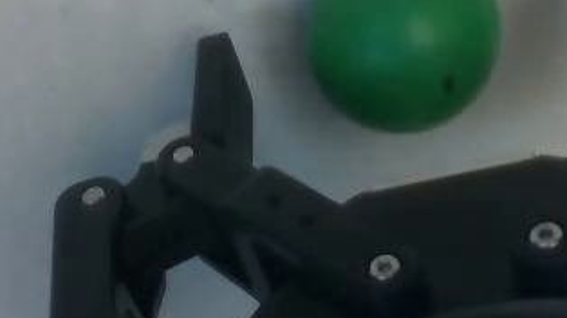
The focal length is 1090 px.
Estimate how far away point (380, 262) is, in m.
0.140
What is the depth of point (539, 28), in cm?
27.2
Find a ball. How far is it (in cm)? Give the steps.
Location: (401, 29)
Edges: (304, 32), (501, 32)
Apparent size = 501 - 304 = 197 px
Physical size ≈ 4.2 cm
Depth = focal length × physical size / apparent size = 1090 × 4.2 / 197 = 23.2 cm
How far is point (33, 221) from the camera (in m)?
0.286
